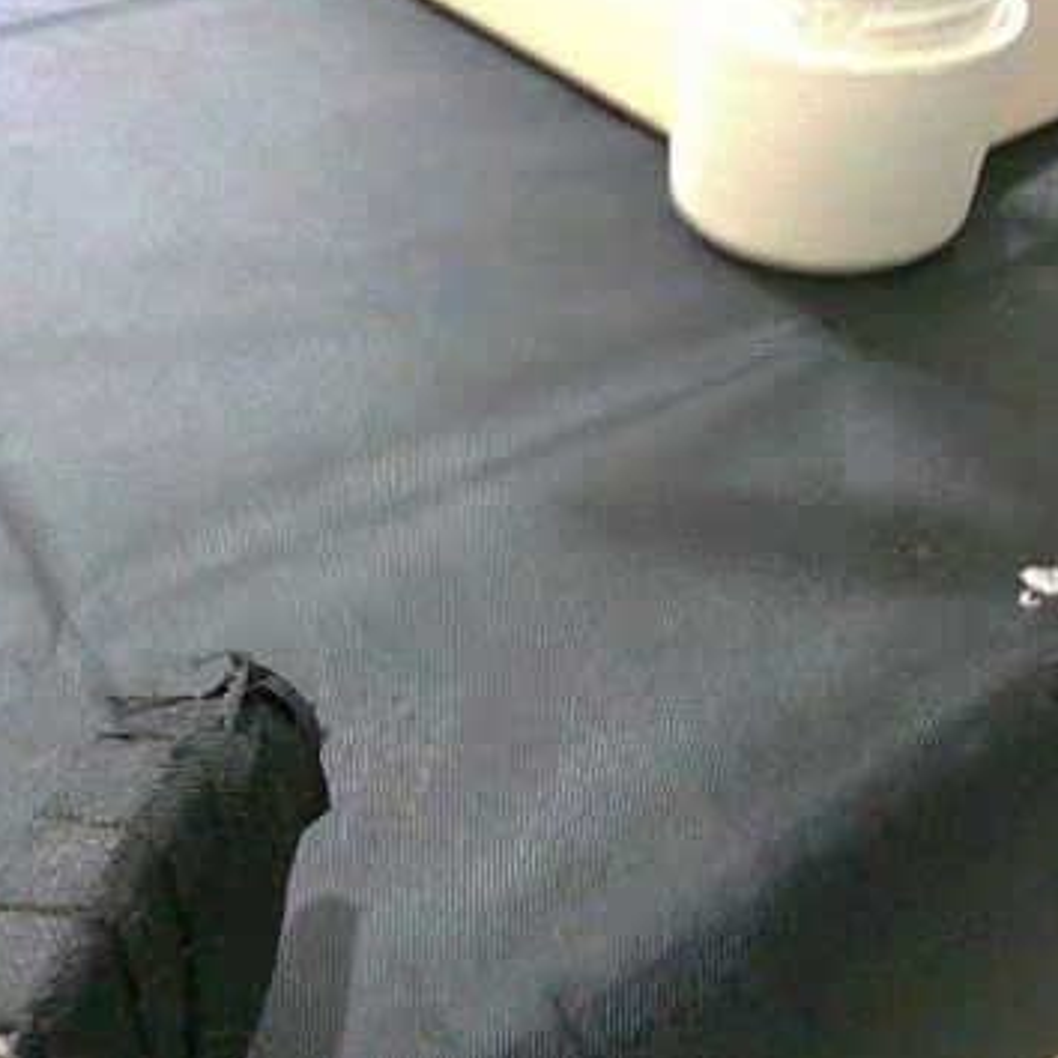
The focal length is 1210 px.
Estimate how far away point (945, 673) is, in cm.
15.8
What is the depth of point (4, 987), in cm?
6.2
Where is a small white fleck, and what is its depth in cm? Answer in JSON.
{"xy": [1047, 584], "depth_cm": 16.9}
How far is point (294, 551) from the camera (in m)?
0.17
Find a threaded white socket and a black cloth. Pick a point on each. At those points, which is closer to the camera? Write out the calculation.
Threaded white socket: at (862, 10), depth ~ 18.4 cm
Black cloth: at (183, 300), depth ~ 21.0 cm
Compare the depths: 18.4 < 21.0
Answer: threaded white socket
